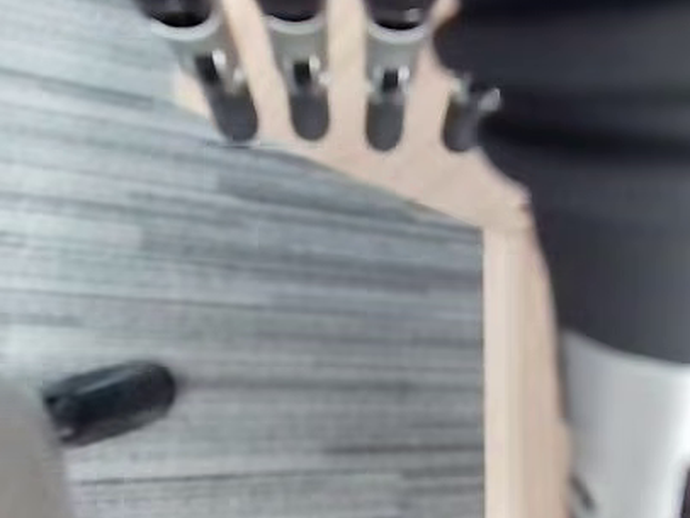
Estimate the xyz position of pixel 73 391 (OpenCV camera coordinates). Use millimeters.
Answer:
(-256, 124, 514)

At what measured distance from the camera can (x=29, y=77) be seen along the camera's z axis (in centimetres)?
56.7

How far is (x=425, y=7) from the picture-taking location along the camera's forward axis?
85mm

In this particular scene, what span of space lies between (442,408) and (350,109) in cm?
39.6

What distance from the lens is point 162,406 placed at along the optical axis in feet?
1.80

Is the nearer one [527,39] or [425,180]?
[527,39]

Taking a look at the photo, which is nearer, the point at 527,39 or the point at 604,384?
the point at 527,39

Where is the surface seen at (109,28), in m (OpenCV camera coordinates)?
(-0.267, -0.265, 0.600)

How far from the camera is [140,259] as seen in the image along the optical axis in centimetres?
57.1

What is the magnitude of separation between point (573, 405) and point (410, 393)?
56.2cm

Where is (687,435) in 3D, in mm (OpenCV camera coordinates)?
(46, 24, 67)

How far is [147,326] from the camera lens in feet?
1.84

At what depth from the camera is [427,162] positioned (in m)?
0.50

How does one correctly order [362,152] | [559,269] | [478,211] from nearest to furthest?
[559,269], [362,152], [478,211]

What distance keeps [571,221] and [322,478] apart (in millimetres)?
586

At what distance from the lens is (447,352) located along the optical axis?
660mm

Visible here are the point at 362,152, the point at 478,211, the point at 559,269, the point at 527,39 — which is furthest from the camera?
the point at 478,211

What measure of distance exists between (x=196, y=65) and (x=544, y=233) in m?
0.10

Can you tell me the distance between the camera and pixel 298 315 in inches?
24.05

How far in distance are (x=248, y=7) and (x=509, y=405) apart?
0.52m

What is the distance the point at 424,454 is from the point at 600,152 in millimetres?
634

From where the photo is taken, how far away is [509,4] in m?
0.05

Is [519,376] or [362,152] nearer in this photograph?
[362,152]
